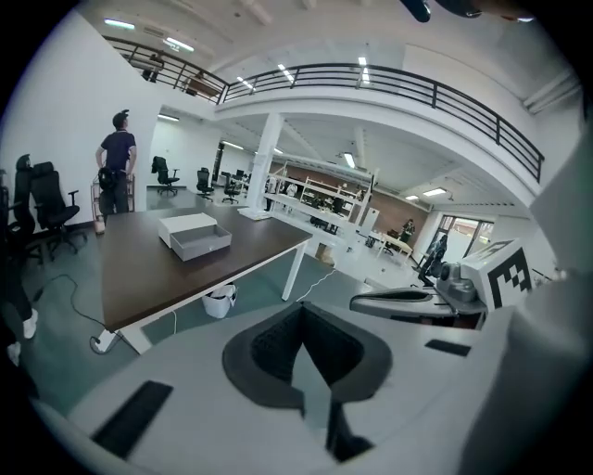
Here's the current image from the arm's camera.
camera to the box seen at <193, 233> distance pls
In feet, please. Leave out the unit. Answer: 1.8
When you look at this picture and think about how far things are from the camera, which would you say is nearer, the white bin seen at <220, 300> or point <265, 149>? Answer: white bin seen at <220, 300>
